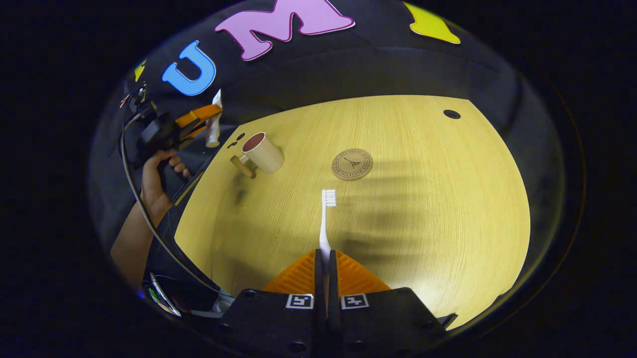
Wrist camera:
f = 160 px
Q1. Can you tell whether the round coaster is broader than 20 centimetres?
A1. No.

